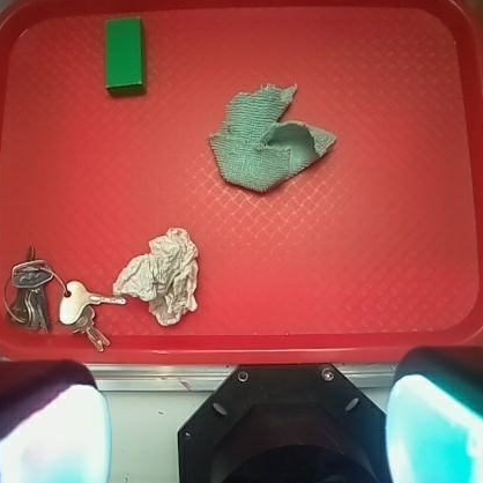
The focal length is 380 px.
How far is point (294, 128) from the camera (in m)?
0.296
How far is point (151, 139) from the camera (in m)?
0.308
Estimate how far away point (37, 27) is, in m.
0.318
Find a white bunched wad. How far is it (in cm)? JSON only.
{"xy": [164, 274], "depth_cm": 28.6}
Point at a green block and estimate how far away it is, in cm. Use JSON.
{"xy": [125, 56], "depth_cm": 30.9}
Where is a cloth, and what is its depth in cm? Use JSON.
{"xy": [262, 150], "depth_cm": 29.9}
